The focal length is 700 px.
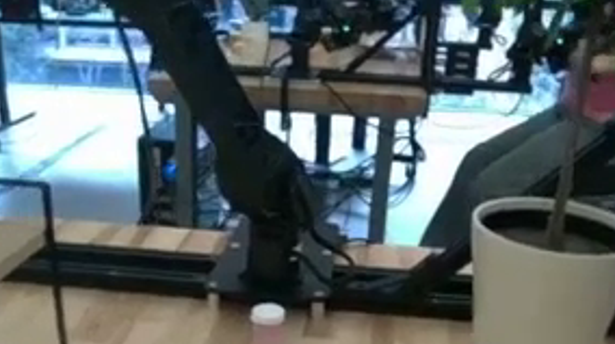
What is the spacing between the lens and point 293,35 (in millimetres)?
2175

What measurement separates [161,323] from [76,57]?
3.98 meters

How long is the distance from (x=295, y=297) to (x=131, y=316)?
0.544ft

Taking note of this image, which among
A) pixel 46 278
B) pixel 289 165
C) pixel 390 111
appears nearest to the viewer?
pixel 289 165

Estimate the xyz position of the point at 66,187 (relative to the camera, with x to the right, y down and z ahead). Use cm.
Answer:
(-116.9, 7.5, 334.8)

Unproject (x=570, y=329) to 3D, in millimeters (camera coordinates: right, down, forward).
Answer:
(209, 126, 556)

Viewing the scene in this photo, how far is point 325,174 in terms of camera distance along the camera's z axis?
11.016 feet

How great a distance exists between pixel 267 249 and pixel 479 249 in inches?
8.84

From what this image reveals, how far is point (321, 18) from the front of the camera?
2326 mm

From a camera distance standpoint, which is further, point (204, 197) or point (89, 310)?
point (204, 197)

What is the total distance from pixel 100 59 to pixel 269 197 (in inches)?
154.63

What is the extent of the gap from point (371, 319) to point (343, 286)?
45mm

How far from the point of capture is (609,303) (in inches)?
21.91

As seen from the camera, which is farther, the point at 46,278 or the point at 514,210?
the point at 46,278

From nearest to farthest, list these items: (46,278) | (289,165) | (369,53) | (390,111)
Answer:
(289,165) → (46,278) → (390,111) → (369,53)

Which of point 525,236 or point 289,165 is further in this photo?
point 289,165

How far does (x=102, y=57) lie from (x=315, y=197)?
3896mm

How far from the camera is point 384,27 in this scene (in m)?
2.46

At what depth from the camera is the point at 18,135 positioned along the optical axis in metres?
4.12

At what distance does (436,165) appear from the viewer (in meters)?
3.49

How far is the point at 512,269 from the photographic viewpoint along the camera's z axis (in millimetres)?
553

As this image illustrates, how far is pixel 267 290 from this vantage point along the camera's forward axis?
2.312 ft

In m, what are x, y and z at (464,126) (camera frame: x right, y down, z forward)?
(0.758, -0.210, 3.512)
